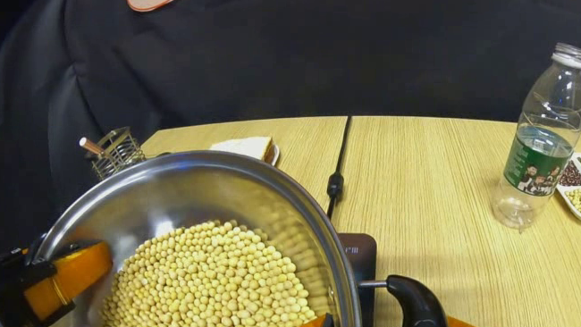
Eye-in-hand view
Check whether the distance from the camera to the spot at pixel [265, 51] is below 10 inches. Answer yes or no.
no
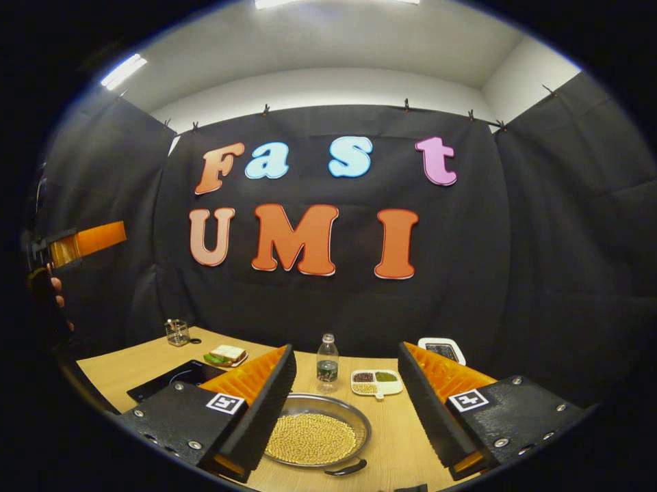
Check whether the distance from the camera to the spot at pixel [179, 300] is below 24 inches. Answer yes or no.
no
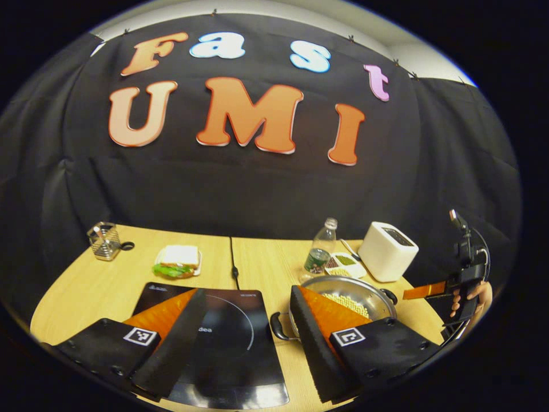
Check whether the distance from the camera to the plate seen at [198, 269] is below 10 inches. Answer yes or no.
no
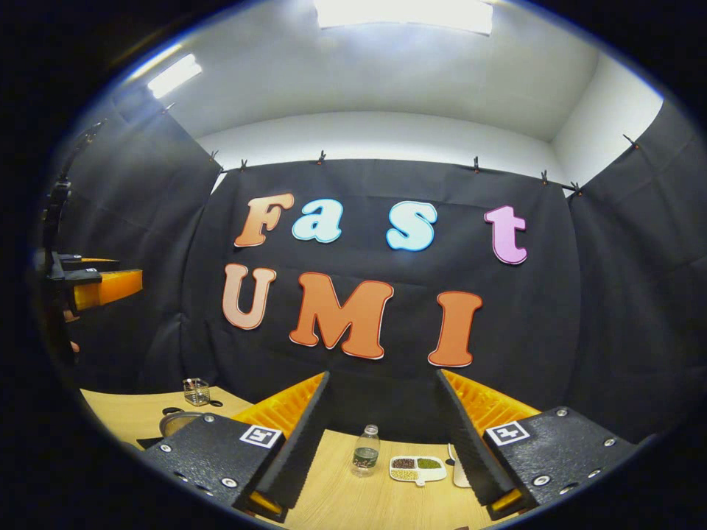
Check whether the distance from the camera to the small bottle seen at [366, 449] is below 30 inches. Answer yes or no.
yes
